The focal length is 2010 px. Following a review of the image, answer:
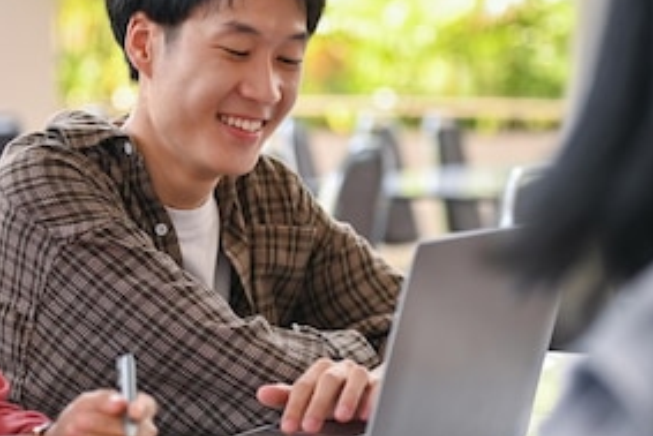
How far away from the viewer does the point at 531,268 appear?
1049 mm

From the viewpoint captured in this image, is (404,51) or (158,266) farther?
(404,51)

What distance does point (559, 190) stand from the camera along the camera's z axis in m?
1.02

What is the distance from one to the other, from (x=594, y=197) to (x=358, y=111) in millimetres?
11339

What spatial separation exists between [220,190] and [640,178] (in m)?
1.49

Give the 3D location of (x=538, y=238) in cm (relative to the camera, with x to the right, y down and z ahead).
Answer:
(11, 1, 104)

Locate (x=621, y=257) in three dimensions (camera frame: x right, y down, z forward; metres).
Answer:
(0.15, 0.02, 1.02)

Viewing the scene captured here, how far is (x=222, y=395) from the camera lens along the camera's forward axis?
215 centimetres

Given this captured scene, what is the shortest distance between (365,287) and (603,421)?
1.54 meters

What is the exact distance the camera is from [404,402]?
1.68 metres

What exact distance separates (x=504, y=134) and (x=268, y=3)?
9.74m

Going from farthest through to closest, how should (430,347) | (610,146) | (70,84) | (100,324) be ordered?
1. (70,84)
2. (100,324)
3. (430,347)
4. (610,146)

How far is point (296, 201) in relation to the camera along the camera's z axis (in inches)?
98.5

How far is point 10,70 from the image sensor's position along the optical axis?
7.79m

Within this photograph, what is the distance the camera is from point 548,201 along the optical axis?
1033 mm

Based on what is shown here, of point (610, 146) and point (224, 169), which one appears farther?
point (224, 169)

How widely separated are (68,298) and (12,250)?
0.30 feet

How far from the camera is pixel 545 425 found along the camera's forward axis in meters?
0.99

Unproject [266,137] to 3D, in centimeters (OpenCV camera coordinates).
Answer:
(-7, -10, 237)

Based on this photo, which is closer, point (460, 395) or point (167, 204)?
point (460, 395)

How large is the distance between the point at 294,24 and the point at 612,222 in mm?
1370

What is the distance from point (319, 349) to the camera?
2.25 metres

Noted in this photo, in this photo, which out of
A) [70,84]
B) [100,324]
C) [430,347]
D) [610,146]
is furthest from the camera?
[70,84]
